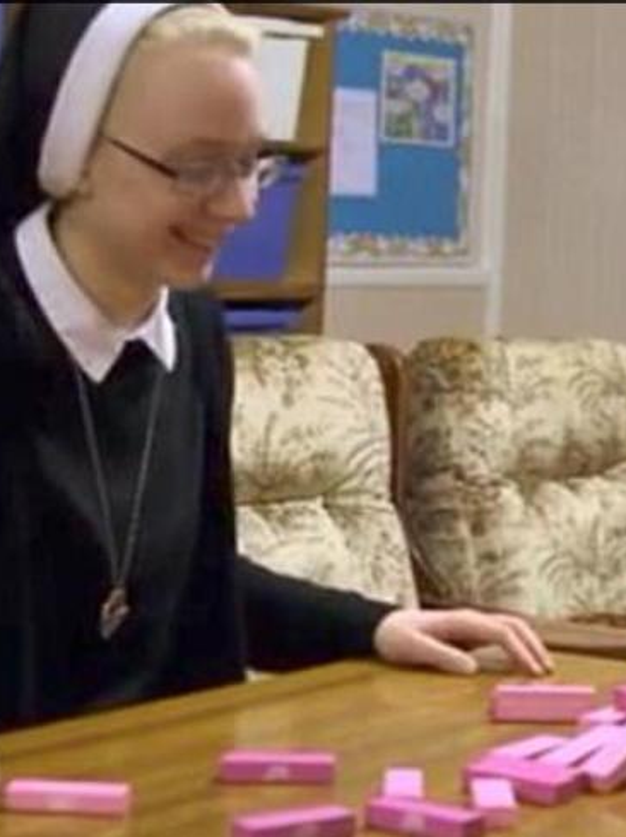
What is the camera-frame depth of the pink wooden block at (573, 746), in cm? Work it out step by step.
Edge pixels: (549, 766), (621, 726)
Physical size across the view: about 6.2 cm
Size in pixels = sqrt((621 - 549)^2 + (766 - 726)^2) = 82 px
Focal length: about 2410 px
Depth = focal length * physical size / size in pixels = 2410 * 6.2 / 82 = 182.2 cm
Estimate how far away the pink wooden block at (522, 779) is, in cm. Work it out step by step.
Edge pixels: (466, 767), (581, 790)
Physical size across the view: about 8.5 cm
Size in pixels = sqrt((581 - 466)^2 + (790 - 767)^2) = 117 px
Depth = focal length * physical size / size in pixels = 2410 * 8.5 / 117 = 175.1 cm
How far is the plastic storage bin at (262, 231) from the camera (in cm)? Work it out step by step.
Edge pixels: (280, 161), (251, 280)
Physical size across the view: about 23.6 cm
Size in pixels = sqrt((280 - 251)^2 + (280 - 161)^2) = 122 px
Depth = focal length * physical size / size in pixels = 2410 * 23.6 / 122 = 466.2 cm
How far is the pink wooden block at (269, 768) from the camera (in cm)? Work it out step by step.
Edge pixels: (217, 766), (335, 767)
Physical size across the view: about 8.6 cm
Size in pixels = sqrt((335 - 217)^2 + (767 - 766)^2) = 118 px
Depth = focal length * physical size / size in pixels = 2410 * 8.6 / 118 = 175.6 cm
